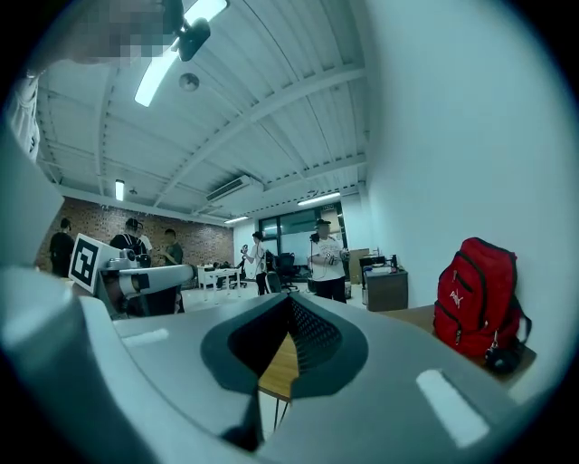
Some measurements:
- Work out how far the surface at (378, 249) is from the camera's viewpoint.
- around 2745 mm
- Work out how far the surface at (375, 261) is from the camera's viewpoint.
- around 2280 mm
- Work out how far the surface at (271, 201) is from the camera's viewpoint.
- around 4608 mm
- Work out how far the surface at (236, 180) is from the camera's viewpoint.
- around 2692 mm
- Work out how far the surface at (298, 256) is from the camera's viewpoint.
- around 4794 mm
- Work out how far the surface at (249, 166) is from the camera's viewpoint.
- around 2684 mm
